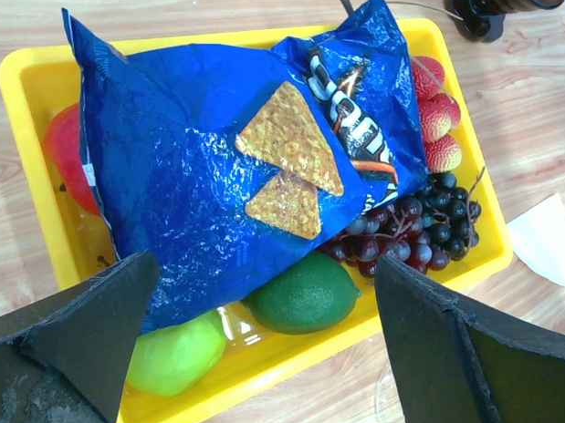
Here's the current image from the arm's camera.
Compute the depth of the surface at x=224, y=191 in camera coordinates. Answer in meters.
0.206
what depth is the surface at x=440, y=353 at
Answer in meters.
0.096
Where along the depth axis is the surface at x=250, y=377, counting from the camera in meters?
0.254
